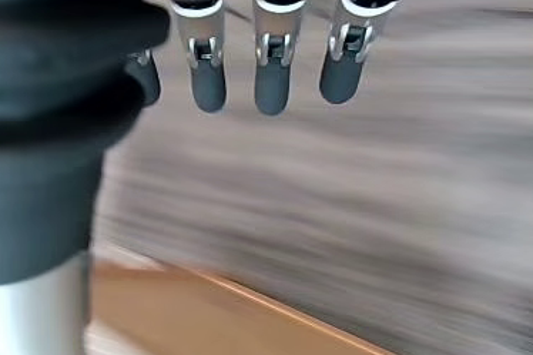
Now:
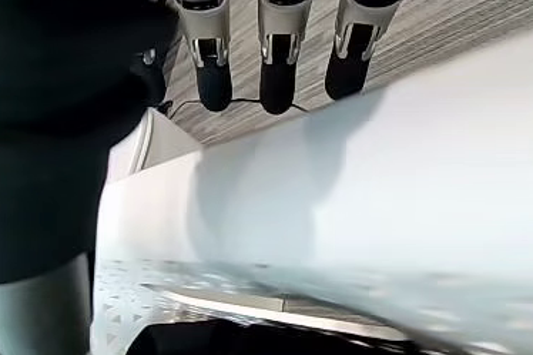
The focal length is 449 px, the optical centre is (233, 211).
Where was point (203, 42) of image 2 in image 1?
on the gripper
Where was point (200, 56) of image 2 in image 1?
on the gripper
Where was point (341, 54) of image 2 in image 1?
on the gripper
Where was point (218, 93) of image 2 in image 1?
on the gripper
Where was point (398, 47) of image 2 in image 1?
out of view
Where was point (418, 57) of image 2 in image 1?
out of view
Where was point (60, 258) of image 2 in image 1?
on the gripper
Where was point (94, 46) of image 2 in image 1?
on the gripper
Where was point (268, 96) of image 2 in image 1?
on the gripper
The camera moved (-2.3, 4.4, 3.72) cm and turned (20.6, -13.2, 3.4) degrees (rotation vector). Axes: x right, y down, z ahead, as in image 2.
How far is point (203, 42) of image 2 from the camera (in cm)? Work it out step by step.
Same point in image 1: it moves with the camera, so can't triangulate
Depth by eye: about 14.0 cm
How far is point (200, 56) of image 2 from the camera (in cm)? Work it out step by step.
Same point in image 1: it moves with the camera, so can't triangulate
Depth by eye: about 14.8 cm
